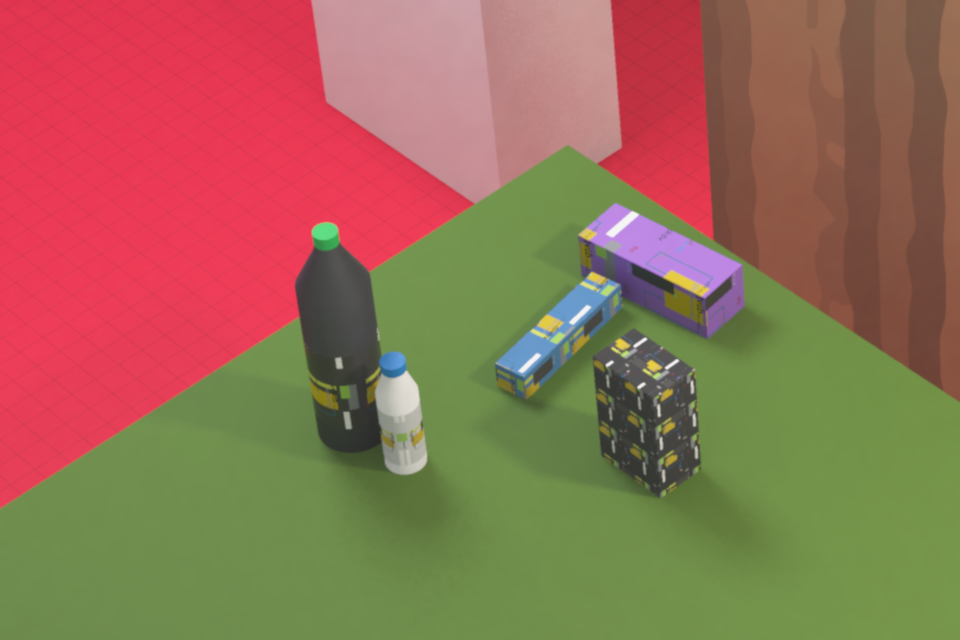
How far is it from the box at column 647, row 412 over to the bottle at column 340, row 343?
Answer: 0.36 m.
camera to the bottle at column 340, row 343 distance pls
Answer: 4.22 m.
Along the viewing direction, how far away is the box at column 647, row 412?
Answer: 4.16 m.
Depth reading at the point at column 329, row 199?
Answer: 5.86 m.
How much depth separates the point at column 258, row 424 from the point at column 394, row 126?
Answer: 1.50 m.
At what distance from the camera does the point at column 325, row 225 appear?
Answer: 4.17 m.
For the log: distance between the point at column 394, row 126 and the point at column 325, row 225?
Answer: 1.74 m.
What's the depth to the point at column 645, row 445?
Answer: 4.21 m.
